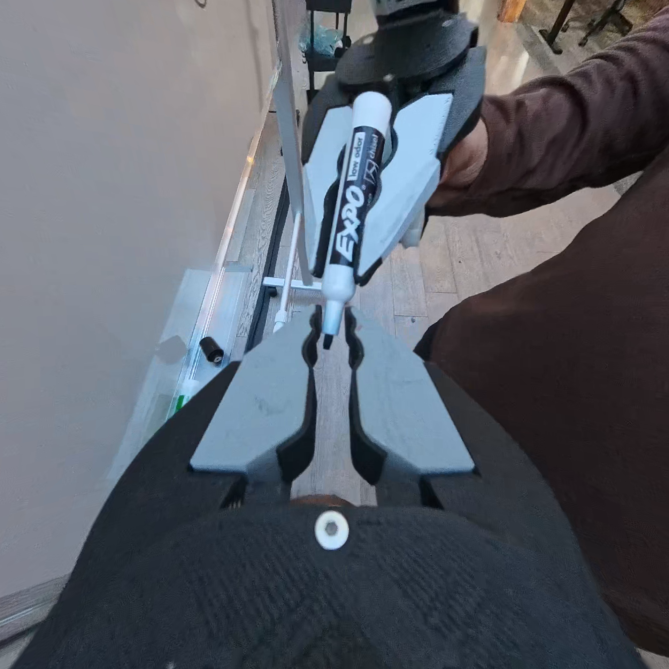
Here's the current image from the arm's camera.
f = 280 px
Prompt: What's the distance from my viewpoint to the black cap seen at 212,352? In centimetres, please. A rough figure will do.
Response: About 29cm.

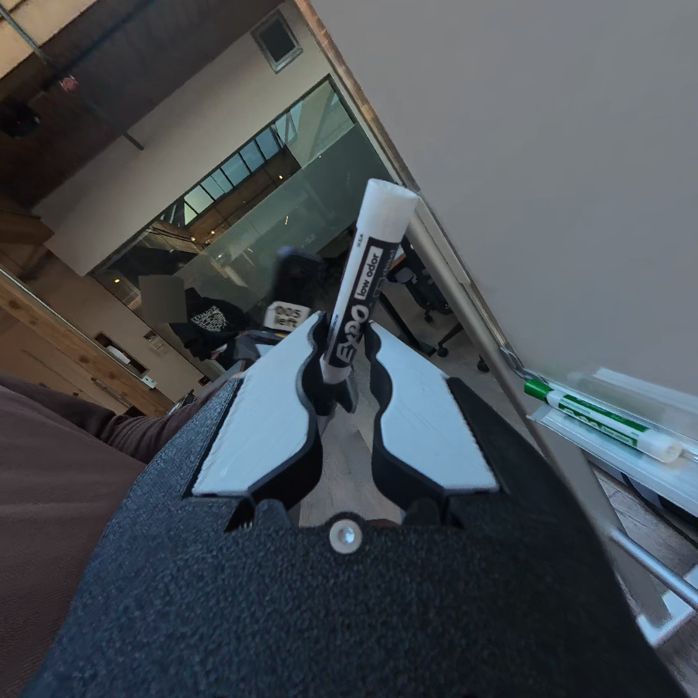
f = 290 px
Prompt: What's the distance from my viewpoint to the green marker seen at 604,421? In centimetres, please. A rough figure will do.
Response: About 24cm.

